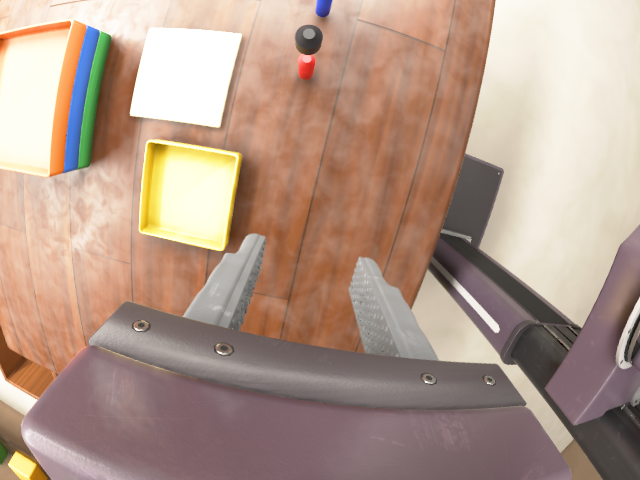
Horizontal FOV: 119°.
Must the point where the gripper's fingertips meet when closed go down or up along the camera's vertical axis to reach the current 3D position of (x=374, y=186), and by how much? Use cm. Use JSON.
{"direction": "up", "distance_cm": 9.3}

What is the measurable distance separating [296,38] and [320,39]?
21 mm

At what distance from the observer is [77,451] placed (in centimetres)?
2.8

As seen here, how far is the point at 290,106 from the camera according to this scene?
397mm

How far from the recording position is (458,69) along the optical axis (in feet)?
1.268

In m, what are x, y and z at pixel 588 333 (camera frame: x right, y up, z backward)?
(0.336, -0.117, -0.270)

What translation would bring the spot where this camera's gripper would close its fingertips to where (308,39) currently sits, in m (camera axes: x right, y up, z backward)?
(-0.003, 0.182, -0.035)

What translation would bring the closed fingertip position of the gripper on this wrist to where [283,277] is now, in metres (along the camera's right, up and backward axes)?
(-0.051, -0.044, -0.296)

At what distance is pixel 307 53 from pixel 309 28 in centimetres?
2.9

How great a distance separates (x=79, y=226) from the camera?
429 mm

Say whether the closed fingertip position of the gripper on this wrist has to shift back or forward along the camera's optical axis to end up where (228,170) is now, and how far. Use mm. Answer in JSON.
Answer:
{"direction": "forward", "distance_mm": 231}

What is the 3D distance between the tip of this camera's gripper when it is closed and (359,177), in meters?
0.279

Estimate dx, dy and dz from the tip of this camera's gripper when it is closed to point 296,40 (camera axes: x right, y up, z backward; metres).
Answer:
(-0.013, 0.185, -0.040)

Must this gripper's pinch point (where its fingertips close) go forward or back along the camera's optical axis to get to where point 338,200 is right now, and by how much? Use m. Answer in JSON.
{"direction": "forward", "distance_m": 0.261}

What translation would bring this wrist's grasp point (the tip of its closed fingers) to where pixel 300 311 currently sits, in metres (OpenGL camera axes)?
(-0.026, -0.104, -0.319)

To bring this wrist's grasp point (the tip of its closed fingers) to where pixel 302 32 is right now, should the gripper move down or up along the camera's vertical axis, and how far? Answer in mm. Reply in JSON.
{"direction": "up", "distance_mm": 188}

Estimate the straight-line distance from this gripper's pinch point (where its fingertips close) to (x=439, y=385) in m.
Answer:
0.125

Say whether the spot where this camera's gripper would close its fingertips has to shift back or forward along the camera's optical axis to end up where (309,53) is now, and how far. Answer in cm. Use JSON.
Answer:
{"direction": "forward", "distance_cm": 5.8}

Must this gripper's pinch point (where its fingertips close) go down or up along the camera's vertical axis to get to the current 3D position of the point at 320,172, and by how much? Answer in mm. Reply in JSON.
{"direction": "up", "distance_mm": 111}

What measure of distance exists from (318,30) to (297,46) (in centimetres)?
2.4
